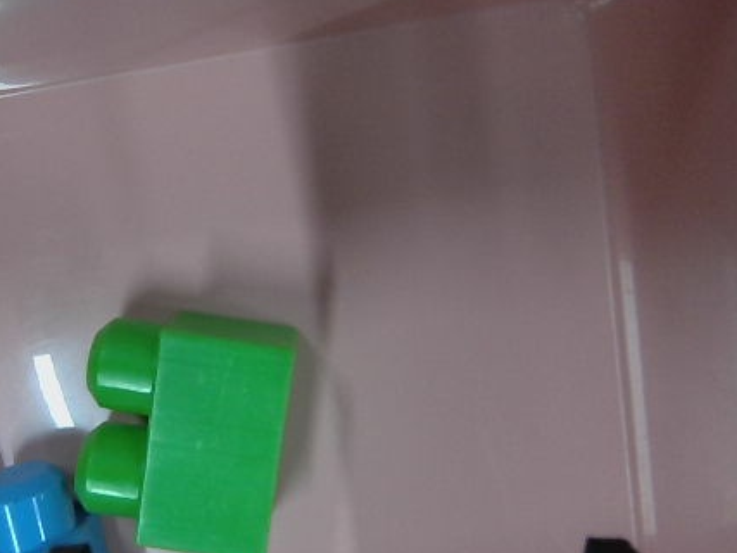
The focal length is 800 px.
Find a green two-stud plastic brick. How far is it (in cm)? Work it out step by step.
Position in the image: (192, 472)
Edge pixels: (165, 546), (198, 315)
Apparent span = √((198 − 165)² + (546 − 315)²) = 233 px
Actual span ≈ 6.5 cm
Distance from the camera = focal length × actual span ÷ apparent span = 800 × 6.5 ÷ 233 = 22.3 cm
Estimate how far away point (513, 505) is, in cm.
25.1
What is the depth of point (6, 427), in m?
0.254
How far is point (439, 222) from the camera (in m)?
0.238
